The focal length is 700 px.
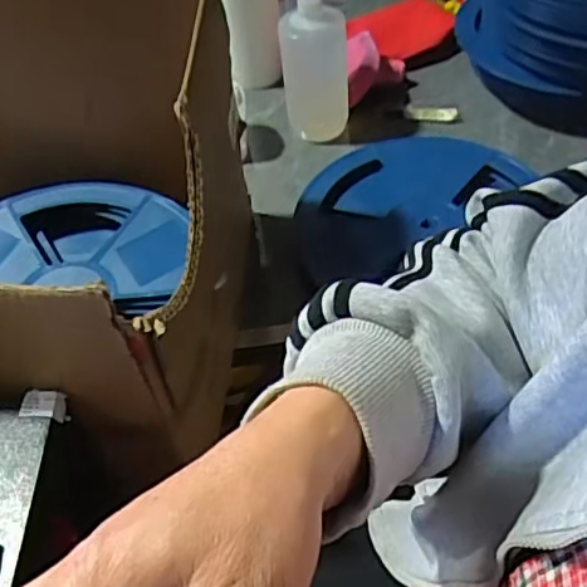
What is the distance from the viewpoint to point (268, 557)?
20.8 centimetres

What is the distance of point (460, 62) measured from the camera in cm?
117.7

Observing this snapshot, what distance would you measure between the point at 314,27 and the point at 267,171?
0.693 ft

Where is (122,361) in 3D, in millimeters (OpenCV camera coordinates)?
(-119, 47, 486)

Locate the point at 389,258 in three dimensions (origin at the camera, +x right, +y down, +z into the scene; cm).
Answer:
(12.2, -4.5, 90.5)

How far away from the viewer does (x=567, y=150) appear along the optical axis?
0.984m

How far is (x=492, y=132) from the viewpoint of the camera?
1046 millimetres

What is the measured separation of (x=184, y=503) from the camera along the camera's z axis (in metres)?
0.213

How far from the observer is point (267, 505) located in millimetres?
215

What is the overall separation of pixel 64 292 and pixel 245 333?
15.40 inches

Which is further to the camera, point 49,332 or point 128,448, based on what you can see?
point 128,448

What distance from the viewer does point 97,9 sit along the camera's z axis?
0.786m

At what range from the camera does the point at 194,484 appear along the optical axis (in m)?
0.218

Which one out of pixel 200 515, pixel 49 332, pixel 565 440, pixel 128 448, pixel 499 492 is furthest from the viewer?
pixel 128 448

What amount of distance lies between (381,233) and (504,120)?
1.041 ft

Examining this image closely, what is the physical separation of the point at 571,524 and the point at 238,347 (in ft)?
1.887

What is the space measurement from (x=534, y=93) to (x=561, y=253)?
0.775 m

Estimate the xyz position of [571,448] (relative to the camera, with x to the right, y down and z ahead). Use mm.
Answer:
(121, 67, 311)

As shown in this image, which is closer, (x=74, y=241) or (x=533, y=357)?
(x=533, y=357)

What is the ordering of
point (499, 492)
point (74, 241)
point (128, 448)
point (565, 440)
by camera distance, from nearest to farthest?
point (565, 440)
point (499, 492)
point (128, 448)
point (74, 241)

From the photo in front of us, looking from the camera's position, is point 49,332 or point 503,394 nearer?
point 503,394

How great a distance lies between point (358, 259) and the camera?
0.916 metres

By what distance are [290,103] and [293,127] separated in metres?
0.051
